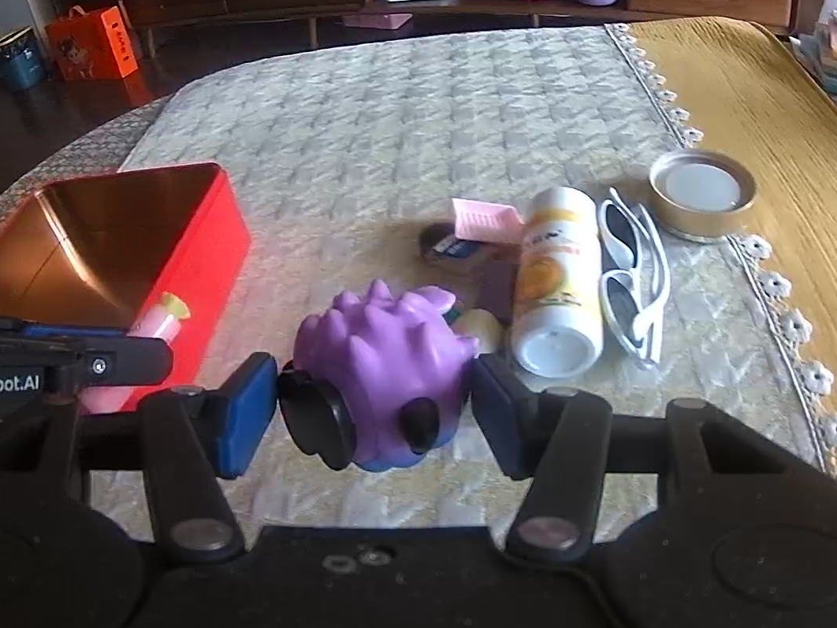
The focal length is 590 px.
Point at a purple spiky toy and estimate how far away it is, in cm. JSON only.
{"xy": [391, 357], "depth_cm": 13.1}
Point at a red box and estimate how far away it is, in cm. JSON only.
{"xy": [94, 250], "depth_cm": 44.5}
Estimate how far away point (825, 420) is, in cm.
21.7
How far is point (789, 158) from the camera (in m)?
0.39
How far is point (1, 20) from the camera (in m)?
2.64
